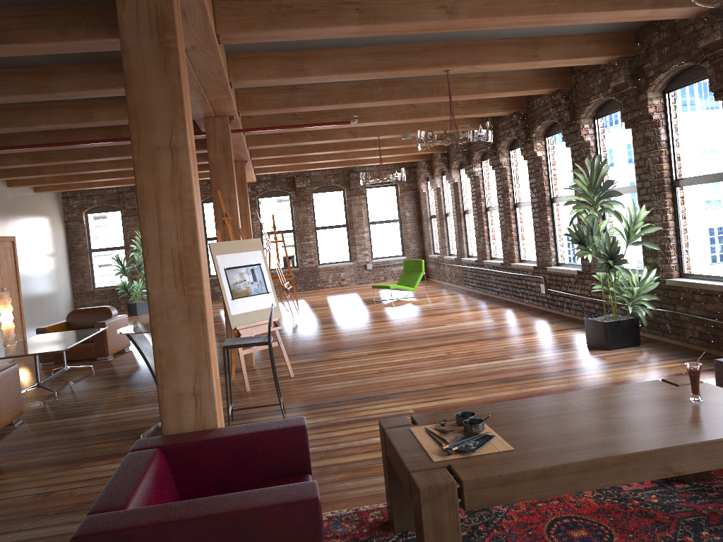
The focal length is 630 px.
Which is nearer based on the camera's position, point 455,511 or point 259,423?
point 455,511

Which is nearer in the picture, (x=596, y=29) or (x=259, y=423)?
(x=259, y=423)

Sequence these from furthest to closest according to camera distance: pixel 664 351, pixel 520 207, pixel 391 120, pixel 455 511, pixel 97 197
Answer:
1. pixel 97 197
2. pixel 520 207
3. pixel 391 120
4. pixel 664 351
5. pixel 455 511

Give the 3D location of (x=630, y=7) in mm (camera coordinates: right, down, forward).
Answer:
(2229, -1943, 5176)

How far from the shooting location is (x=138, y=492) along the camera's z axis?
2.50 metres

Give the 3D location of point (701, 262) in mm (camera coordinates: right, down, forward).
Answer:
(3470, 205, 6385)

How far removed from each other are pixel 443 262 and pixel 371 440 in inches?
439

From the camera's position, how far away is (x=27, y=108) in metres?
7.27

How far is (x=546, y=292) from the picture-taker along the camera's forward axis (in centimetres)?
966

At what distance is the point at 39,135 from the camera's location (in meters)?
8.67

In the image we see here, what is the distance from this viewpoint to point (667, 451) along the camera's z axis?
2503 mm

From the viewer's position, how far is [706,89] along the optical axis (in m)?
6.10

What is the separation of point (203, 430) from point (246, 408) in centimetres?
210

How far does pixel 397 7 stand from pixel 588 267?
492cm

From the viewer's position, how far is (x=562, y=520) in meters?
3.07

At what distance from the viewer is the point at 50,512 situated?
386 cm

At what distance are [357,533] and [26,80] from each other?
513cm

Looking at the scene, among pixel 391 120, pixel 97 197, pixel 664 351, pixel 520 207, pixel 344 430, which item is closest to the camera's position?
pixel 344 430

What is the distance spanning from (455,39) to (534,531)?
4.88 metres

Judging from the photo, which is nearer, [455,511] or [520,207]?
[455,511]

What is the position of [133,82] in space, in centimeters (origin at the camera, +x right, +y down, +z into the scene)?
(-117, -82, 321)

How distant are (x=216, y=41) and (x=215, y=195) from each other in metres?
3.03

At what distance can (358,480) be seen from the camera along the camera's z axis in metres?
3.86
